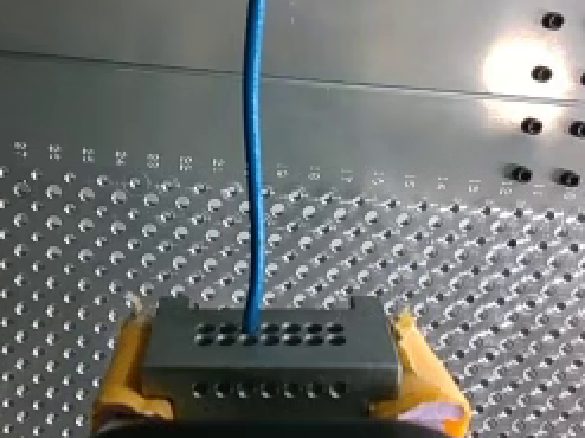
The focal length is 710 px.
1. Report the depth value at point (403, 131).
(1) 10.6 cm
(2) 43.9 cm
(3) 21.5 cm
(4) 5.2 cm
(2) 43.9 cm
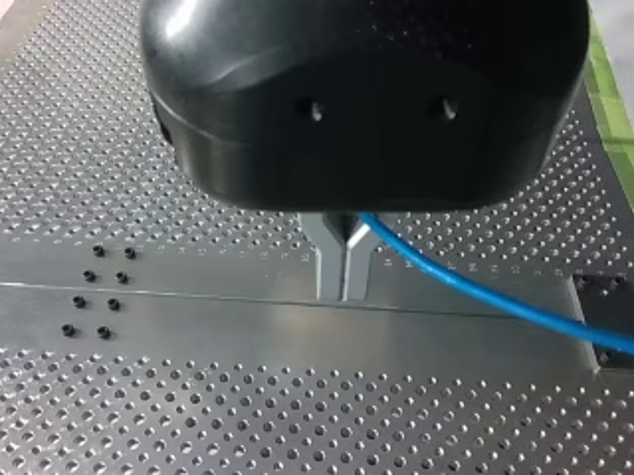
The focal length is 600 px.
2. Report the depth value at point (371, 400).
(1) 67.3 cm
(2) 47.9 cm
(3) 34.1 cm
(2) 47.9 cm
